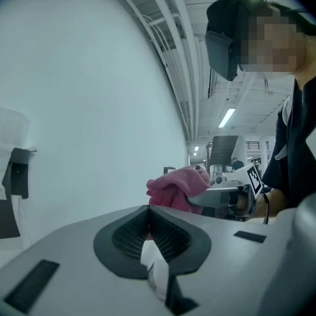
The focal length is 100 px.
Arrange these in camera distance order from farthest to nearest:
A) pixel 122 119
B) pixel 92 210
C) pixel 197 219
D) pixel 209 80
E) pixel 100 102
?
1. pixel 209 80
2. pixel 122 119
3. pixel 100 102
4. pixel 92 210
5. pixel 197 219

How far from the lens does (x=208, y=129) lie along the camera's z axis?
3.725 m

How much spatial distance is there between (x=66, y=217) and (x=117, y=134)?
330mm

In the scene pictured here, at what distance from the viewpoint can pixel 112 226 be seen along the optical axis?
0.197 feet

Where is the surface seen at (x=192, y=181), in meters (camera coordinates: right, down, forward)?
(0.048, 0.032, 0.128)

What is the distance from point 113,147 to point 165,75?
173.0 centimetres

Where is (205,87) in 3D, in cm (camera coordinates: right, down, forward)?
(96.0, -136.5, 157.2)

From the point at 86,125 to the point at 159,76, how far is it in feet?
4.021

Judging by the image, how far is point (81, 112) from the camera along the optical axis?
21.4 cm

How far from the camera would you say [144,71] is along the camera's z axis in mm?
635

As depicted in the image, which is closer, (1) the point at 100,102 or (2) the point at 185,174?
(2) the point at 185,174

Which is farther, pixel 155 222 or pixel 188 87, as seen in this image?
pixel 188 87

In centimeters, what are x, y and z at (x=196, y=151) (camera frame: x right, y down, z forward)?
(226.1, -35.1, 553.4)

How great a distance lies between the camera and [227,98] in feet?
6.582

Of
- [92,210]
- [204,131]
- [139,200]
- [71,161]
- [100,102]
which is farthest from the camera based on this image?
[204,131]

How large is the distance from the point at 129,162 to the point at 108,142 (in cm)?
15.2

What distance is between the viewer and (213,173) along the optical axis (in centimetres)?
459.6

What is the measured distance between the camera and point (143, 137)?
23.28 inches

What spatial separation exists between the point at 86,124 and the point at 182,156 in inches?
102.23

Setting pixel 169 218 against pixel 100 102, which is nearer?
pixel 169 218

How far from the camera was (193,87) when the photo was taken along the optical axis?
4.951ft

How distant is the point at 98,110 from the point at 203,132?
4.413 meters

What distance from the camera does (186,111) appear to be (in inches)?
94.69
